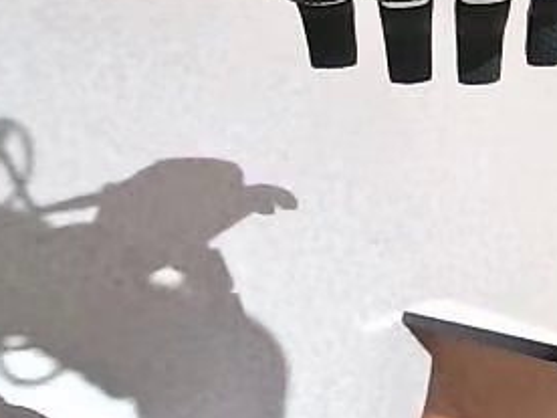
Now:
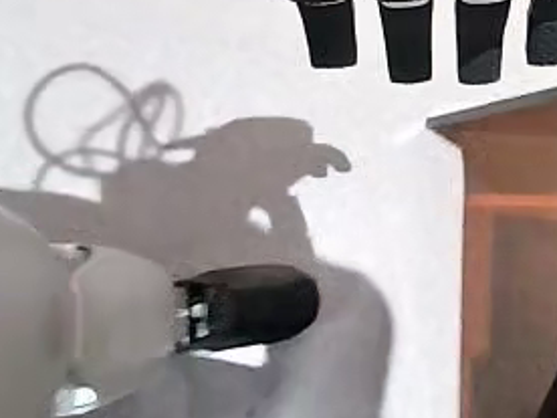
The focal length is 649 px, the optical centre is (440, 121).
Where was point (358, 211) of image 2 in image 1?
[305, 405]
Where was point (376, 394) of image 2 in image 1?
out of view
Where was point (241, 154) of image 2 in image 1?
[195, 308]
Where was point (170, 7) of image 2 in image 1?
[175, 128]
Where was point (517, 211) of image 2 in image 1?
out of view
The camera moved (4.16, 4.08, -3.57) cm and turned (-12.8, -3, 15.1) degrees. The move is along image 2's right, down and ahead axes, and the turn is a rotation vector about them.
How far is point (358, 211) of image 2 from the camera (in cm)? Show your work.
Match in image 1: (305, 405)
Lens distortion: small
Corrected for the turn = (305, 405) rotated by (12.8, 3, -15.1) degrees = (402, 264)
Shift in y = 264 − 211 = 53 px
Pixels from centre = 264 − 121 = 143 px
Depth = (focal length × move down − pixels from centre × move ahead) / shift = (649 × 4.08 − 143 × (-3.57)) / 53 = (2647.92 − (-510.51)) / 53 = 3158.43 / 53 = 59.6 cm
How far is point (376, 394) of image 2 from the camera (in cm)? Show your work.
Match in image 1: out of view, so can't triangulate
Estimated depth ≈ 56.1 cm
